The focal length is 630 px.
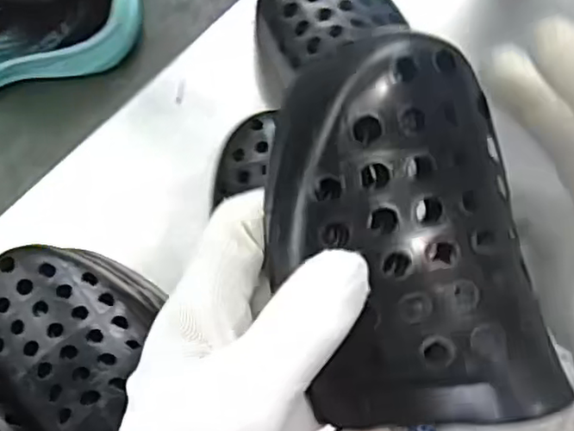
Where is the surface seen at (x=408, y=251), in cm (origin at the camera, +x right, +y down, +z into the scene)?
(3.4, 1.2, 19.8)

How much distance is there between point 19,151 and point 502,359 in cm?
34.1

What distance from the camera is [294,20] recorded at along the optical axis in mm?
370

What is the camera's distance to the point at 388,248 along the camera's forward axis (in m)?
0.198

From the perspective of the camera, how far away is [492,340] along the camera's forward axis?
0.192m

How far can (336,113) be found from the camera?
19.9 cm

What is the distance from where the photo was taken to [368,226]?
198 millimetres

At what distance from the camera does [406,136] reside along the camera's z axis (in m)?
0.200

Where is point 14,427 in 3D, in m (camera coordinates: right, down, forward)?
(-0.132, 0.102, 0.277)

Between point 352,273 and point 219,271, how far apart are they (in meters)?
0.042

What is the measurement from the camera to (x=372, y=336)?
0.198 m

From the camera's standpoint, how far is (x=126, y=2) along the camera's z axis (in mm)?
407

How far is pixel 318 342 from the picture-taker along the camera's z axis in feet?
0.604

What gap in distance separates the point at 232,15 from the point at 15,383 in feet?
0.888

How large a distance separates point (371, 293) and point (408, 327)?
15mm

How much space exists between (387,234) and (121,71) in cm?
29.3

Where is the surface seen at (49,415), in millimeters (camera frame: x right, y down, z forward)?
(-108, 91, 264)

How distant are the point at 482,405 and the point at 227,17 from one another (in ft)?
1.028
